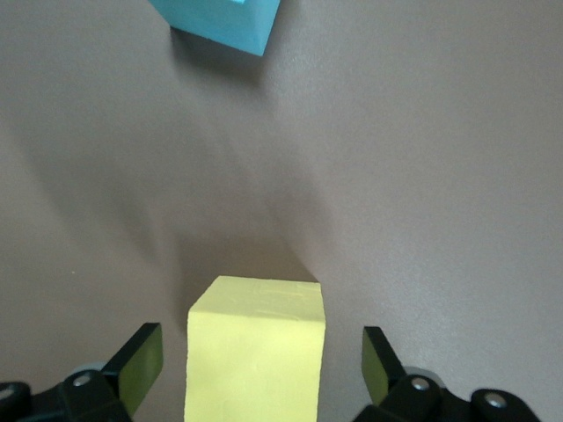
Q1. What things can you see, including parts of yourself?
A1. A yellow block, a light blue block and two gripper fingers

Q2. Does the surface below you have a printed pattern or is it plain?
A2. It is plain grey, with only soft shadows across it.

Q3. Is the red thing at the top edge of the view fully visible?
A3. No, it's cut off, and it's light blue, not red

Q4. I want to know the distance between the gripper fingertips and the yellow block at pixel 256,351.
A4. 0.7 cm

